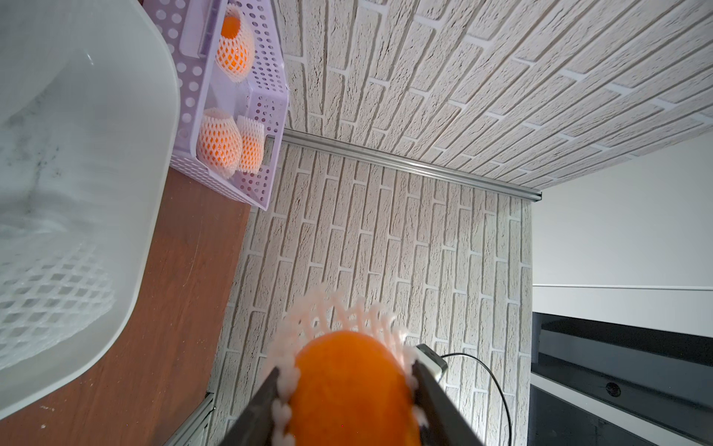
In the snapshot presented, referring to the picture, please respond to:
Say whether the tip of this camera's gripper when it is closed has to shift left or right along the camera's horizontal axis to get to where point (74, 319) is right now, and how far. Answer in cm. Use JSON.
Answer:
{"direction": "left", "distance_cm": 20.0}

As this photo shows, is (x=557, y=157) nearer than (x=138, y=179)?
No

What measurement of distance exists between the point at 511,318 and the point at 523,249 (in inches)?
8.52

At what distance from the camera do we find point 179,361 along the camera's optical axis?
0.450 m

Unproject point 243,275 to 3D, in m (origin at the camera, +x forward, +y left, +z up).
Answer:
(0.716, 0.307, -0.121)

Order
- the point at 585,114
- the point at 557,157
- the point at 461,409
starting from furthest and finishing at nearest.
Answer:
the point at 461,409
the point at 557,157
the point at 585,114

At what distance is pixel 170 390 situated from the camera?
0.435 metres

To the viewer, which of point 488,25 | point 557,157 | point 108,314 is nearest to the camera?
point 108,314

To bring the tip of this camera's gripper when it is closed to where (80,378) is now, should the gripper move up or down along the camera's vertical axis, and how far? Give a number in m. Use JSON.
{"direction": "down", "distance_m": 0.090}

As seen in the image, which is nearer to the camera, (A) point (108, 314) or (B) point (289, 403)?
(B) point (289, 403)

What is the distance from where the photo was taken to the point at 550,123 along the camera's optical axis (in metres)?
0.561

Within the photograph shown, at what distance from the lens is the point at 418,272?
2.565 ft

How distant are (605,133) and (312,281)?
2.569ft

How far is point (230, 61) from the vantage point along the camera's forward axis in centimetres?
36.8

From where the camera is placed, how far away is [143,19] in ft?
0.581

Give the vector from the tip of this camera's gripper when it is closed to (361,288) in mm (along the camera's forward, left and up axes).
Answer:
(657, -32, -114)

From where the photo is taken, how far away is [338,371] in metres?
0.080

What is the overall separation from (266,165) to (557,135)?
680 mm

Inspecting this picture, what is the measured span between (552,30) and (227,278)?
2.511 ft

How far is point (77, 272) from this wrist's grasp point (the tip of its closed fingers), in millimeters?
247

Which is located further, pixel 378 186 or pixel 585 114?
pixel 378 186

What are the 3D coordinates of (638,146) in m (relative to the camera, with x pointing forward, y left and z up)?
(0.578, -0.663, 0.181)

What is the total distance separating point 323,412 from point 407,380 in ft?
0.099

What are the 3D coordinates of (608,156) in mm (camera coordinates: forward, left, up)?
(629, -649, 174)

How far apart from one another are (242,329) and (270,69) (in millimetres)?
606

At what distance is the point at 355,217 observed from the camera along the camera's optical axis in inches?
30.82

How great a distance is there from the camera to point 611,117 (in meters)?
0.510
